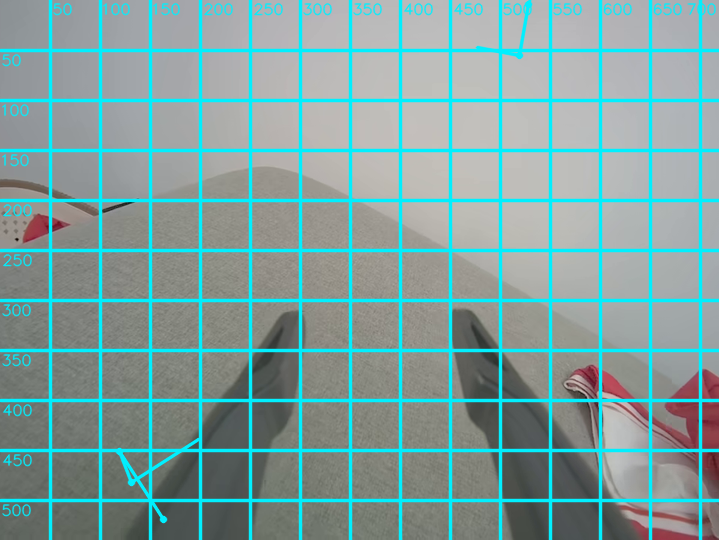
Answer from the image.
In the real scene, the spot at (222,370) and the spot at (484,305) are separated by 0.25 m, point to point.
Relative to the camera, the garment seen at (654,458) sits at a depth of 0.27 m.
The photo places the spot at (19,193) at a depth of 0.60 m.
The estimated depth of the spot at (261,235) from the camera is 0.35 m.
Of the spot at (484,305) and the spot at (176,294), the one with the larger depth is the spot at (484,305).
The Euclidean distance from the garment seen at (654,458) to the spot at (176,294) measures 0.39 m.
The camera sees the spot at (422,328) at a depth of 0.31 m.
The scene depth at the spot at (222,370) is 0.23 m.
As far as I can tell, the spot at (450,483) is 0.22 m from the camera.
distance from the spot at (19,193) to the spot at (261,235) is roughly 0.54 m
